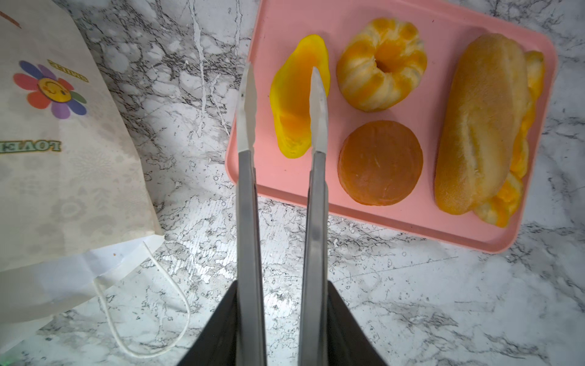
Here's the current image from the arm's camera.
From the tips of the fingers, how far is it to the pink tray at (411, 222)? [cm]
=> 23.8 centimeters
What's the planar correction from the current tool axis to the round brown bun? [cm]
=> Right 10.3 centimeters and up 0.3 centimeters
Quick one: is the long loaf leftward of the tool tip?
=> Nope
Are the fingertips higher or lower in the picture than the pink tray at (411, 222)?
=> Lower
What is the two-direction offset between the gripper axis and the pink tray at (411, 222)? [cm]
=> Right 16.8 centimeters and down 8.2 centimeters
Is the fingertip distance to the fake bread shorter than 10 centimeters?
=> Nope
